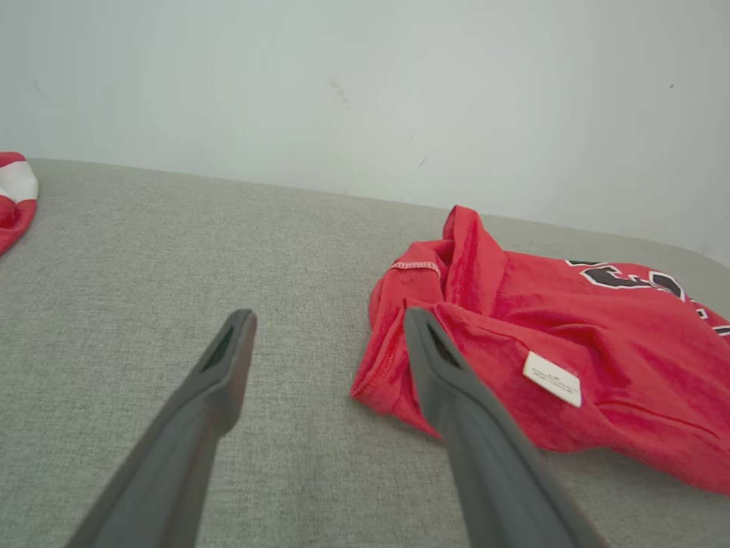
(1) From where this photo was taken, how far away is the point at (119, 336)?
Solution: Roughly 18.5 centimetres from the viewpoint.
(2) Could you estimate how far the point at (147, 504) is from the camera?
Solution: 5.2 centimetres.
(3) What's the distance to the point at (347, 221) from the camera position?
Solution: The camera is 35.2 centimetres from the point at (347, 221).
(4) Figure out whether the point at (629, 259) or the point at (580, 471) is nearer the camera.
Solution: The point at (580, 471) is nearer the lens.
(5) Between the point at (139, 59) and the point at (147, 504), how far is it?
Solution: I get 59.6 centimetres.
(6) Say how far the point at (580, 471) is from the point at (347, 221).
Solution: Best guess: 24.4 centimetres.
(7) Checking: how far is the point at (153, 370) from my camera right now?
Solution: 17.6 centimetres or so.
